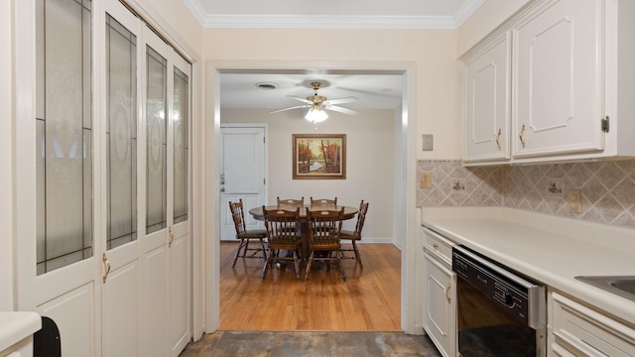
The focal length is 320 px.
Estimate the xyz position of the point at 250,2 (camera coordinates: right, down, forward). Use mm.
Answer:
(-469, -1234, 2225)

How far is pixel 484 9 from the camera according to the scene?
80.7 inches

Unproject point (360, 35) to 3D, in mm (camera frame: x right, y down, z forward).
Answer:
(332, -1102, 2439)

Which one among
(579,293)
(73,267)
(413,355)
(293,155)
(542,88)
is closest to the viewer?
(579,293)

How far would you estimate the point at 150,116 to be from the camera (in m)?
1.74

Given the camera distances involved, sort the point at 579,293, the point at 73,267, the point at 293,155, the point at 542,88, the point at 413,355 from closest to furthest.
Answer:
the point at 579,293, the point at 73,267, the point at 542,88, the point at 413,355, the point at 293,155

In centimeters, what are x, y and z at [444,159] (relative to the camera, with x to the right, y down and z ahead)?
(96, -15, 242)

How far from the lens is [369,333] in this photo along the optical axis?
2445 mm

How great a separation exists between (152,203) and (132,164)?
30 centimetres

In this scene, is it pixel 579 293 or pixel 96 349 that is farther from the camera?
pixel 96 349

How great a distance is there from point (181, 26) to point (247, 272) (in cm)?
291

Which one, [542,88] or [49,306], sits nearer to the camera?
[49,306]

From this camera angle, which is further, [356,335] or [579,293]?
[356,335]

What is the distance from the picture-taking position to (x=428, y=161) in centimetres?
242

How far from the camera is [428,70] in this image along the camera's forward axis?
2.43m

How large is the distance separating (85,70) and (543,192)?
251 centimetres

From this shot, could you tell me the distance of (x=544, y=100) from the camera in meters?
1.53

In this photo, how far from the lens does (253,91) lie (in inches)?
177

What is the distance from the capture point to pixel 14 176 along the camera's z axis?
91 cm

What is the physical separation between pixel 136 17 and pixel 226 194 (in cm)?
439

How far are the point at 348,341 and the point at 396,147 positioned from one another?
381 centimetres

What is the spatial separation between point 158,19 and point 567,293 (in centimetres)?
221

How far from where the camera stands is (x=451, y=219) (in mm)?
2371
